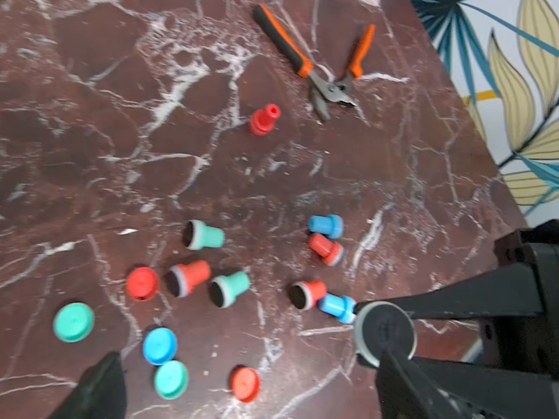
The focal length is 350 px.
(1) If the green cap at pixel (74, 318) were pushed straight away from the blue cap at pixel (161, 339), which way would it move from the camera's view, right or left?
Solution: left
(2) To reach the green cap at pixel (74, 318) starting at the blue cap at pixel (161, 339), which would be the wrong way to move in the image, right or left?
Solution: right
